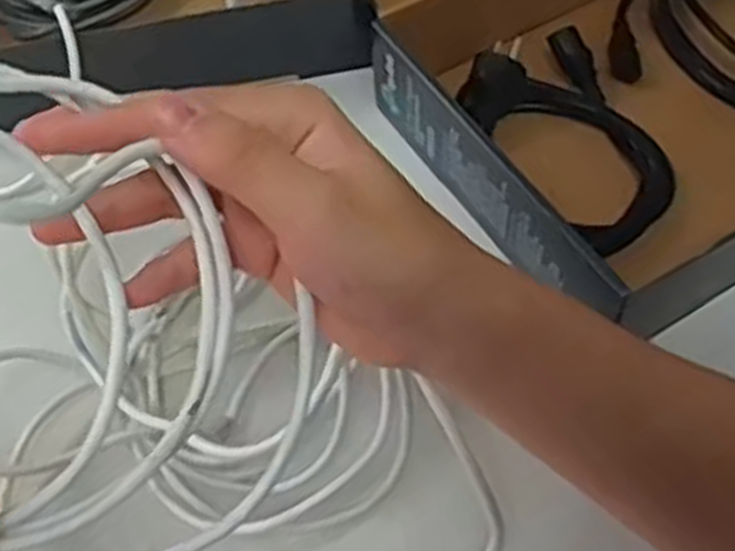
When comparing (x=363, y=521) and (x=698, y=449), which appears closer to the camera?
(x=698, y=449)

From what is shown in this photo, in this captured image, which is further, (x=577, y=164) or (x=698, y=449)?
(x=577, y=164)

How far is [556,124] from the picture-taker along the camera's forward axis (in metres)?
0.638

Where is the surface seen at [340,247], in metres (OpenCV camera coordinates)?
(-0.008, -0.009, 0.301)

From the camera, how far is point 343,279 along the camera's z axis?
0.307 m

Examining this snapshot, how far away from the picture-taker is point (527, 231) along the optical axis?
1.820ft

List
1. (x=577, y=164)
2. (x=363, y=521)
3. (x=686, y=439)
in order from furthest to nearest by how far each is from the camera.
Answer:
(x=577, y=164), (x=363, y=521), (x=686, y=439)

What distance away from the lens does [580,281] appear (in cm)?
52.6

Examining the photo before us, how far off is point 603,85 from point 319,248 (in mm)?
421

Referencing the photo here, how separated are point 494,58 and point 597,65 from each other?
8.3 centimetres

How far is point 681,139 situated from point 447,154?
172 millimetres

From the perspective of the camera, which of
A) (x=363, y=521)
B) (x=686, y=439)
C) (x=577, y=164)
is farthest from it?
(x=577, y=164)

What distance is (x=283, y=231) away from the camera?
30.2cm

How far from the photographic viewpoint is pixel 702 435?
380mm

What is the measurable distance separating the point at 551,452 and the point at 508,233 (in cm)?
20.6

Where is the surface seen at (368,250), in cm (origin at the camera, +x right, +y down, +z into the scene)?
(0.0, -0.8, 30.0)

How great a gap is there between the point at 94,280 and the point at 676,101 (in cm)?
39.1

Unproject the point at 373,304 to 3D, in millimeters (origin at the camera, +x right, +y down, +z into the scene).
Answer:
(2, 9, 316)

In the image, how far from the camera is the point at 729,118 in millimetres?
660

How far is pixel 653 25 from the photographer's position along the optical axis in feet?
2.257

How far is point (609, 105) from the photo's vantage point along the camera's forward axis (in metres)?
0.660
